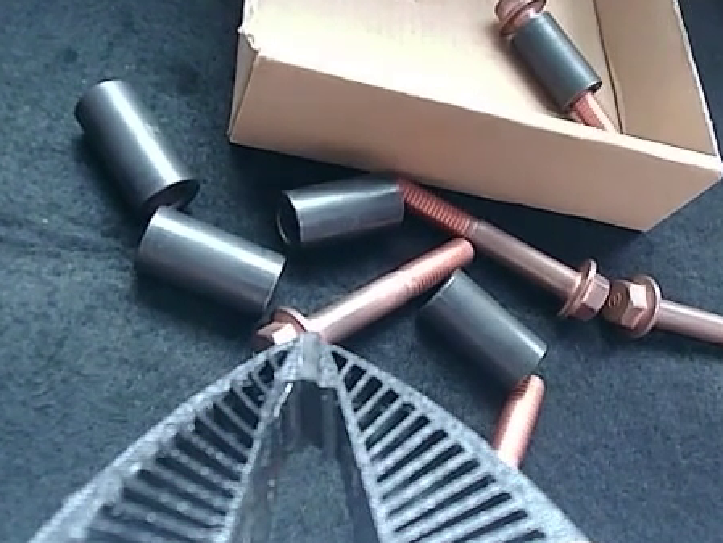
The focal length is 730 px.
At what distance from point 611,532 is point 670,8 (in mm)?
185

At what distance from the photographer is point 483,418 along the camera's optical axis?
0.194 meters

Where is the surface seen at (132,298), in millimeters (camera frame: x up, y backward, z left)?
(-6, -175, 54)

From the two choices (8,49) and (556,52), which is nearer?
(8,49)

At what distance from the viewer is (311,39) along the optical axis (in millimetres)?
235

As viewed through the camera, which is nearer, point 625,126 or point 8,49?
point 8,49

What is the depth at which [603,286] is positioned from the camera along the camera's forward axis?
0.212 metres

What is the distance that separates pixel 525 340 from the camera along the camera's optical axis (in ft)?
0.631

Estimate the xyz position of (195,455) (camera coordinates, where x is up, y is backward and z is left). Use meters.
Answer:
(-0.025, -0.099, 0.022)

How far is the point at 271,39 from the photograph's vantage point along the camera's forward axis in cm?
22.9

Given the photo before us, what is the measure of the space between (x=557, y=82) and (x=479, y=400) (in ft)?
0.400

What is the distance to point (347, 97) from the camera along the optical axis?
0.185 metres

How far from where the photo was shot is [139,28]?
0.213 m

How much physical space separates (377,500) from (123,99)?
131 mm

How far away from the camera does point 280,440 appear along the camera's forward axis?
11.2 centimetres

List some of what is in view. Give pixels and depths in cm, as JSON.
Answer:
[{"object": "loose bolt", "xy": [363, 308], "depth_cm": 18.6}]

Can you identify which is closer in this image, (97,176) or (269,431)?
(269,431)

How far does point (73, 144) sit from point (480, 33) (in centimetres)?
15.1
